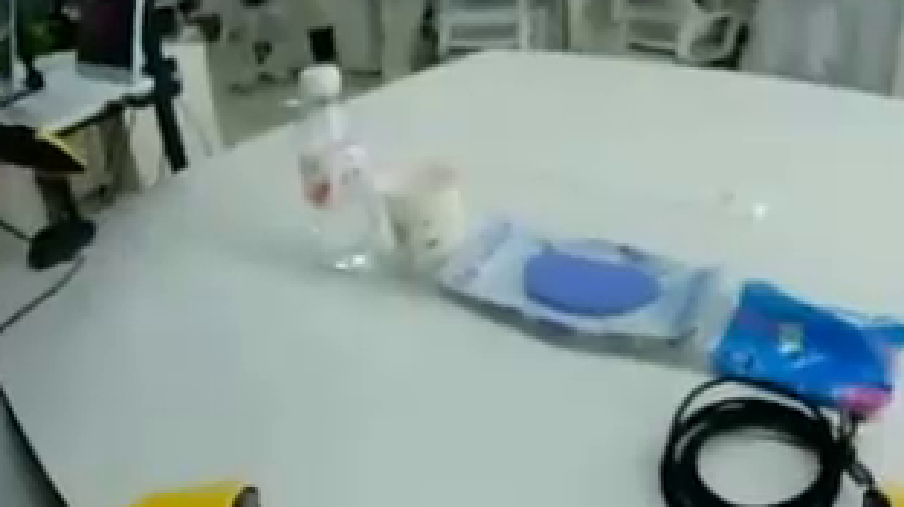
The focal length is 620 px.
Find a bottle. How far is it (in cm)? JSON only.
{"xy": [334, 166], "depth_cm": 48.6}
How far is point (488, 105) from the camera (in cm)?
98.0
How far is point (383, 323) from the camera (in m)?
0.461
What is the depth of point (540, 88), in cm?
105.4
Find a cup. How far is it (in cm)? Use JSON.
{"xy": [427, 210], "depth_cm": 48.1}
